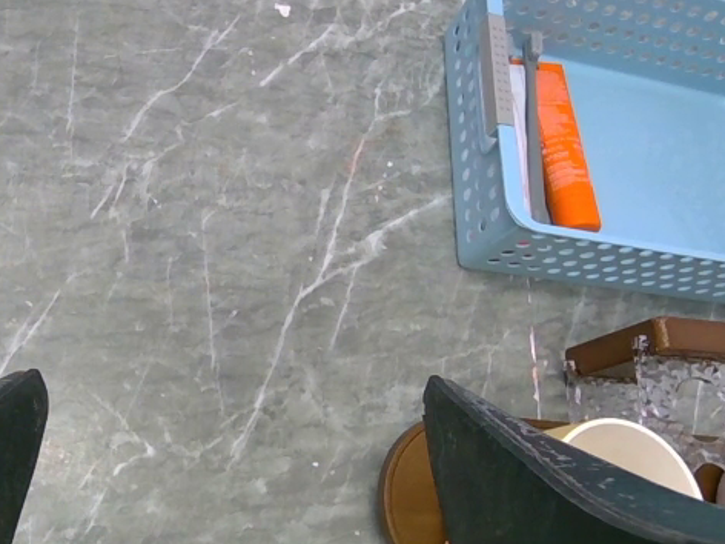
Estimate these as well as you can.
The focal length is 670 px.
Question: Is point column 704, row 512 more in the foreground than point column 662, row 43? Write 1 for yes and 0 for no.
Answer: 1

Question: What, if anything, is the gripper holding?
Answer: Nothing between its fingers

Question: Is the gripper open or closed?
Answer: Open

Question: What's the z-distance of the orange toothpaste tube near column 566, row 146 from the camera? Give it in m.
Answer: 0.495

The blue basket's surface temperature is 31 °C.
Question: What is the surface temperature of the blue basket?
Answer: 31 °C

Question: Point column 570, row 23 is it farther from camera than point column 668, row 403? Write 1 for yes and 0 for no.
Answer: 1

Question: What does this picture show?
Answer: A grey marble-patterned surface with a light blue perforated basket holding an orange item, some brown and white objects at the lower right, and dark gripper fingers at the bottom edge.

